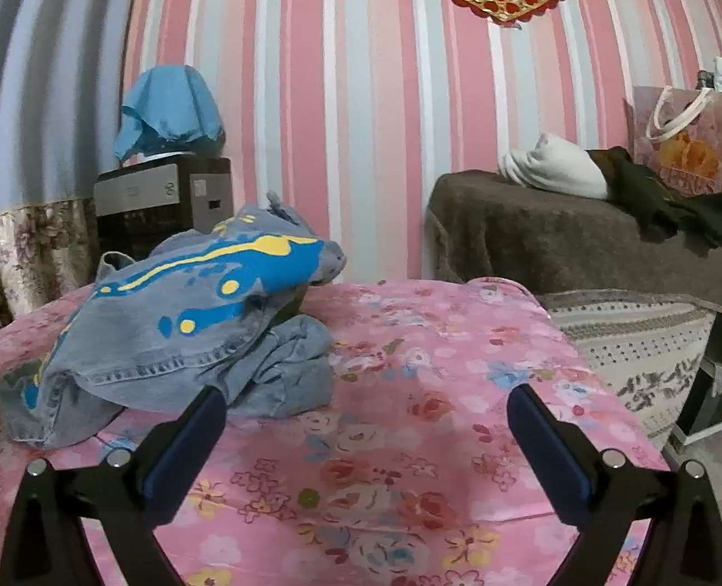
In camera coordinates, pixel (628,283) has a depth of 0.520 m.
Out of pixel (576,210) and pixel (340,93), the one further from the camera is pixel (340,93).
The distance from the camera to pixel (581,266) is 0.518 m.
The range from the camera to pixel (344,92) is 0.922 m.
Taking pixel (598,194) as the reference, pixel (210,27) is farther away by 0.247 m.
